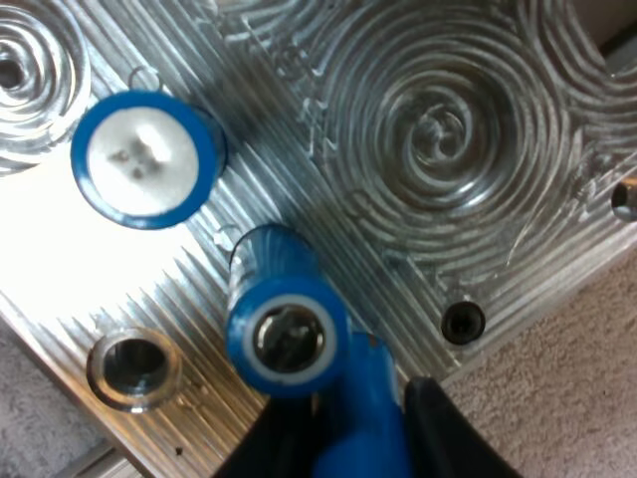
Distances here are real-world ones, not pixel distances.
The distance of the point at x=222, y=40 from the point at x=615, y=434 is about 7.6 inches.
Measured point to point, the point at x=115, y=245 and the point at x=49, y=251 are 0.5 inches apart.
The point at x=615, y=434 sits 8.7 inches from the camera.
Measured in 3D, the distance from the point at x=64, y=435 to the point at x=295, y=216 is 4.6 inches.
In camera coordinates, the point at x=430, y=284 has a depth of 5.4 inches.
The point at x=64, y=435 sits 7.6 inches from the camera.
